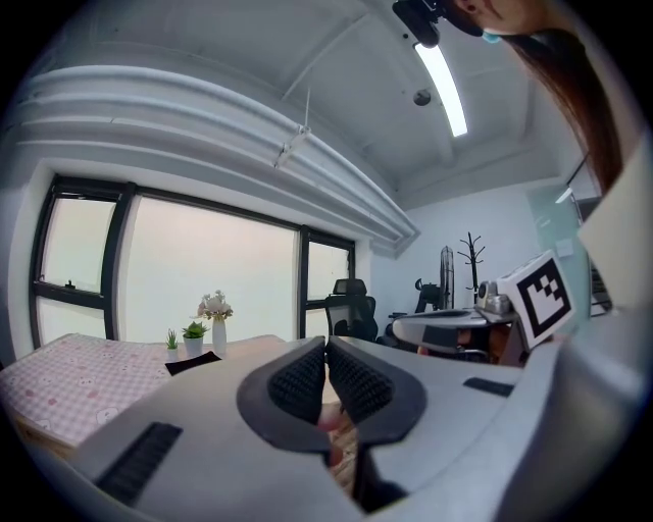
* **the point at (450, 158) distance from lens:** 207 centimetres
* **the point at (228, 168) / the point at (245, 277) distance:** 94 centimetres
* **depth excess of the point at (275, 260) over the point at (245, 277):** 24 centimetres
* **the point at (450, 158) to the point at (206, 168) straight line:** 361 centimetres
